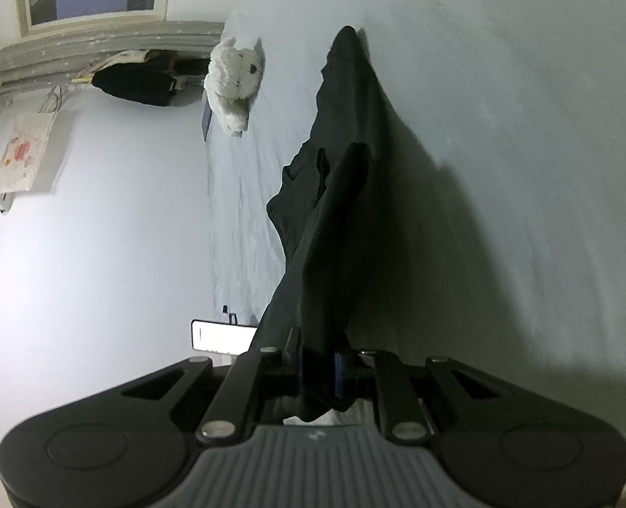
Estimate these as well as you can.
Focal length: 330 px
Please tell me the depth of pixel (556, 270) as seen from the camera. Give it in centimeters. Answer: around 12.3cm
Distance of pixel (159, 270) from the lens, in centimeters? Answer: around 180.0cm
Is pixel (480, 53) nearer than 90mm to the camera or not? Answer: no
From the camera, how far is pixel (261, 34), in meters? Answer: around 0.610m
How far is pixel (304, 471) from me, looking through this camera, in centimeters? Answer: around 4.7cm
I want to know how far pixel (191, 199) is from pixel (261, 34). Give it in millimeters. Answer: around 1601mm
